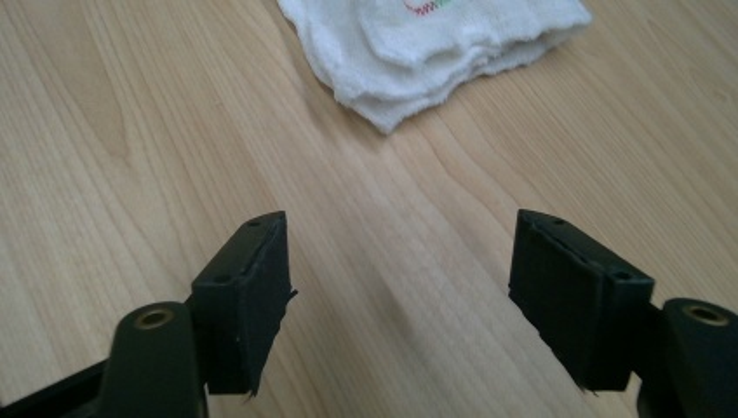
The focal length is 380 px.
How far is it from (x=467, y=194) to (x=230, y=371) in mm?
120

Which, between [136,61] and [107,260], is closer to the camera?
[107,260]

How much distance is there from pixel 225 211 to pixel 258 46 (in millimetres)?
76

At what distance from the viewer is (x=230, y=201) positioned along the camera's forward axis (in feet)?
0.444

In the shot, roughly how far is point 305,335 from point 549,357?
9.3cm

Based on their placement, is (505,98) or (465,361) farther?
(505,98)

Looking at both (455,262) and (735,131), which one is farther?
(735,131)

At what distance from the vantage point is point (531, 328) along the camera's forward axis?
14.6 cm

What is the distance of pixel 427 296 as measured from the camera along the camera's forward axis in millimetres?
141

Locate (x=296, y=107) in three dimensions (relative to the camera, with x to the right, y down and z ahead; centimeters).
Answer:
(-2.9, -4.2, 15.5)

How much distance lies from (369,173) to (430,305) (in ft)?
0.185

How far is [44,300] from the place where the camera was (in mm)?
112

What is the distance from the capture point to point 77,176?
4.96 inches

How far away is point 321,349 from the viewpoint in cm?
12.6

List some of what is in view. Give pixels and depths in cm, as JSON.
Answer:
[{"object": "cloth", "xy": [436, 47], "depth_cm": 15.8}]

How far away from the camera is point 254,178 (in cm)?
14.0

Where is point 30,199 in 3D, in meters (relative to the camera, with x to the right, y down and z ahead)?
(-0.108, -0.003, 0.121)

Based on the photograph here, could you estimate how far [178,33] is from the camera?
0.154 meters
